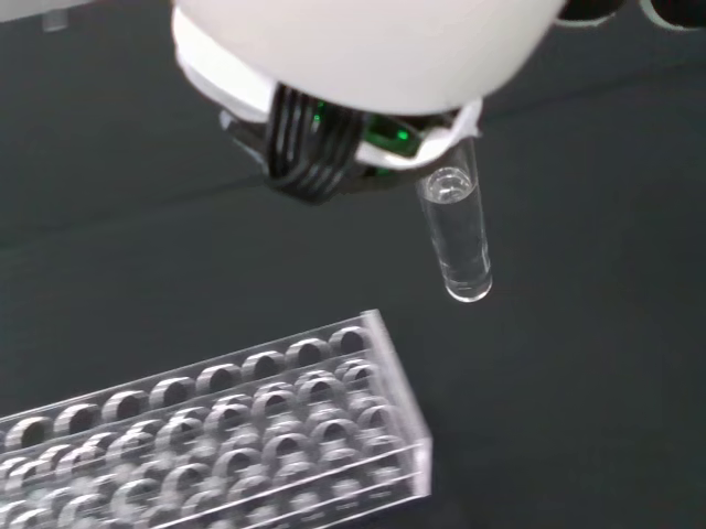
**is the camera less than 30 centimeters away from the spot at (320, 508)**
no

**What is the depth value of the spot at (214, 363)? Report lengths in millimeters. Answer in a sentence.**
The distance from the camera to the spot at (214, 363) is 437 millimeters.

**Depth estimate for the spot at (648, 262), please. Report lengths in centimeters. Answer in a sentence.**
Along the camera's viewing axis, the spot at (648, 262) is 47.9 centimeters out.

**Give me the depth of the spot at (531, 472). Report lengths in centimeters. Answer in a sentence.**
From the lens, the spot at (531, 472) is about 38.7 centimeters away.

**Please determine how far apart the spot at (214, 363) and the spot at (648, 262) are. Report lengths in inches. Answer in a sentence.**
The real-world distance between the spot at (214, 363) and the spot at (648, 262) is approximately 12.1 inches.

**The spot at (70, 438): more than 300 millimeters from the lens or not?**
yes

